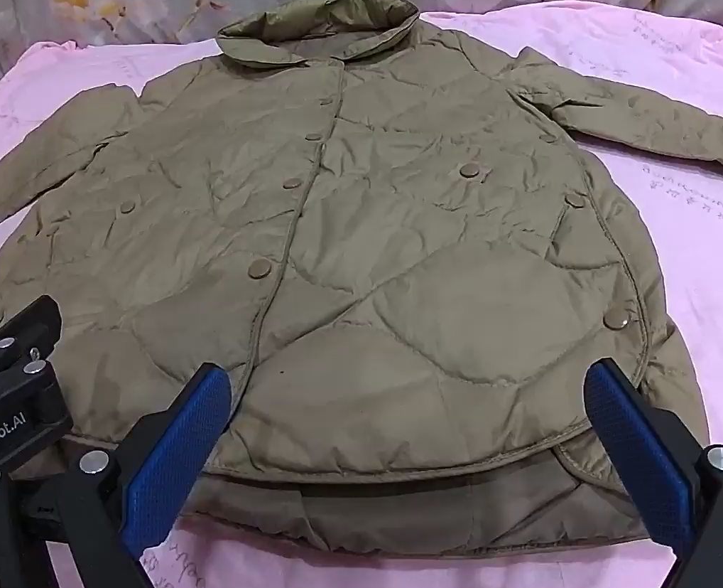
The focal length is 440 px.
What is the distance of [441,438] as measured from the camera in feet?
0.508

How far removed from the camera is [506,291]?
19.7 cm

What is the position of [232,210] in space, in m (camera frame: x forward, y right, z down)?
(0.272, -0.084, -0.052)

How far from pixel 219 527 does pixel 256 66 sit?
1.522 ft

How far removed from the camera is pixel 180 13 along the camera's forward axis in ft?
1.910

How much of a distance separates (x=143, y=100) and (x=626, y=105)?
0.547 meters

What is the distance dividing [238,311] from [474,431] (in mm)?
118

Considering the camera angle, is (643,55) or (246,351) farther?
(643,55)

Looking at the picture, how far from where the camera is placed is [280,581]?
0.148m

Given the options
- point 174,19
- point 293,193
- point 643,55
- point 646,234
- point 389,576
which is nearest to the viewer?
point 389,576

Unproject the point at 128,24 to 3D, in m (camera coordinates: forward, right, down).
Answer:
(0.588, -0.429, -0.452)

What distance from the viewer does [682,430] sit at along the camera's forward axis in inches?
2.72

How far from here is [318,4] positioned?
0.457m

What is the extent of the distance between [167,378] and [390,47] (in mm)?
429

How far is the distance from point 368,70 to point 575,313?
1.195ft

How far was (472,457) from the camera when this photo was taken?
149 millimetres

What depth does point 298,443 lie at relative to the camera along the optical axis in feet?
0.519

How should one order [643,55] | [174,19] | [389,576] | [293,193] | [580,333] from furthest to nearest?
1. [174,19]
2. [643,55]
3. [293,193]
4. [580,333]
5. [389,576]

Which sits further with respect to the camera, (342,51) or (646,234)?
(342,51)

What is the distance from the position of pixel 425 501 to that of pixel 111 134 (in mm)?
452

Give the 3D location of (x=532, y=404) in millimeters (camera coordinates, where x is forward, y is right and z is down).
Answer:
(159, 65, 44)

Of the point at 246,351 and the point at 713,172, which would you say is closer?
the point at 246,351

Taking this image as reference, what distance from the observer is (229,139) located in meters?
0.340
